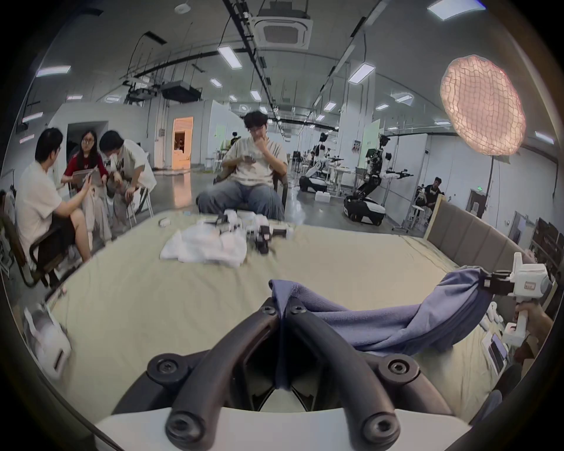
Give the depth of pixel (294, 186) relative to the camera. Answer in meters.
4.43
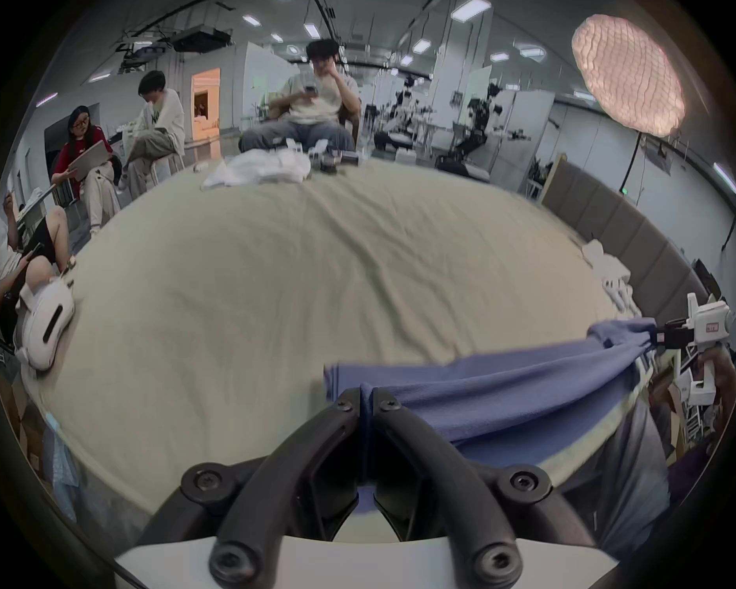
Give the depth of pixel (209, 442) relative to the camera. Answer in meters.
0.14
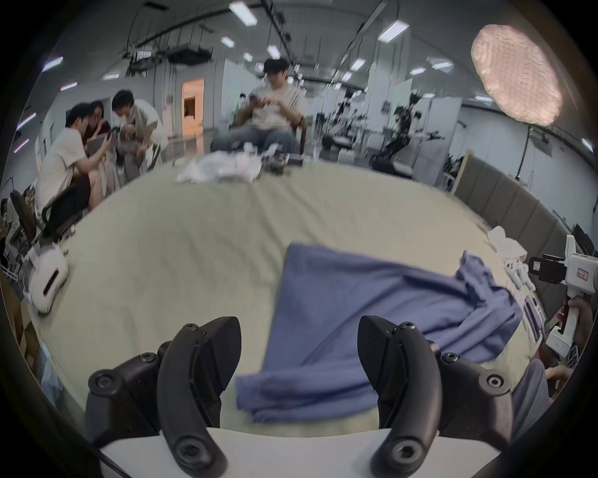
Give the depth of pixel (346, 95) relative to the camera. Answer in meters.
2.99
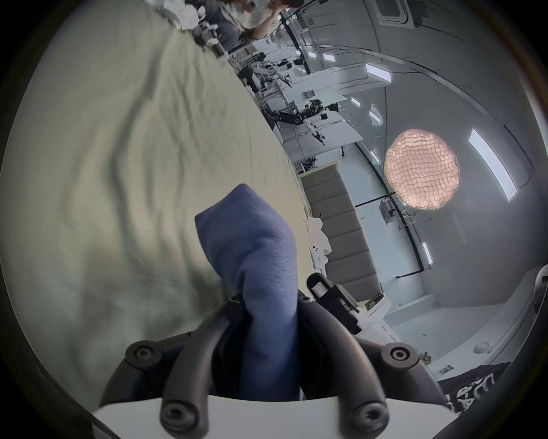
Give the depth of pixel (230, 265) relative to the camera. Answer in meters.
0.10
